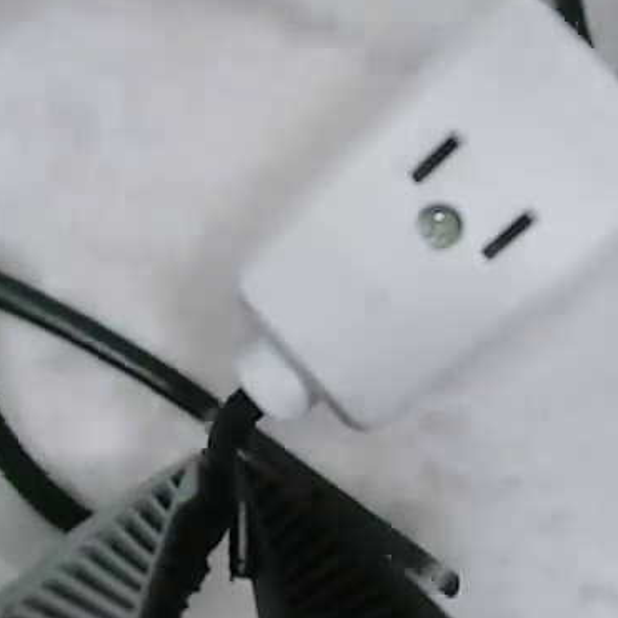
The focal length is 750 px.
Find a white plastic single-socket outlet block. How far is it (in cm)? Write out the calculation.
Location: (518, 162)
Edges: (261, 407), (614, 74)
Size in the image = √((614 − 261)² + (407 − 74)²) = 485 px
Physical size ≈ 6.2 cm
Distance from the camera = focal length × physical size ÷ size in the image = 750 × 6.2 ÷ 485 = 9.6 cm
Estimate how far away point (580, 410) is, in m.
0.14
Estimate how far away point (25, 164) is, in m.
0.11
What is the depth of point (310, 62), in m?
0.11
